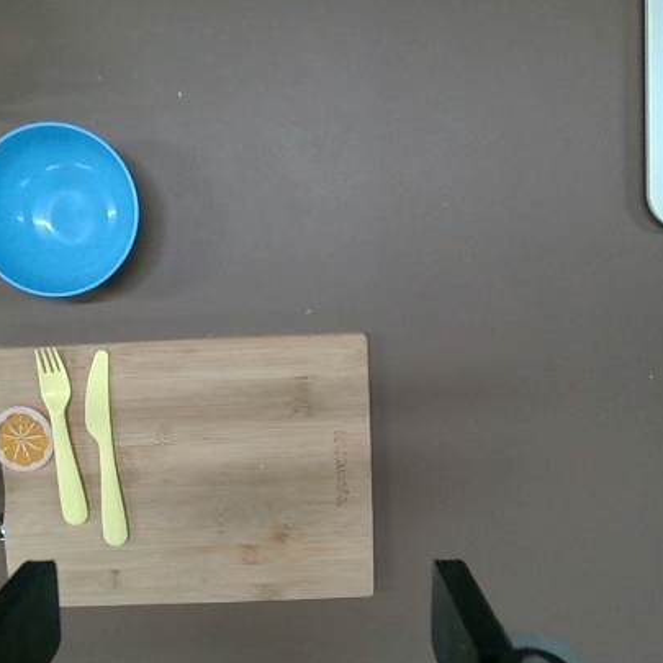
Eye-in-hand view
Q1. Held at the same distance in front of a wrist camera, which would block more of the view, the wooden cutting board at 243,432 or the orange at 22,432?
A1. the wooden cutting board

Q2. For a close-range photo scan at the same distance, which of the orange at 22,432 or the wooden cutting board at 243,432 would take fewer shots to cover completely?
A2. the orange

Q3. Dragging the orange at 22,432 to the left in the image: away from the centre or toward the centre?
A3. away from the centre

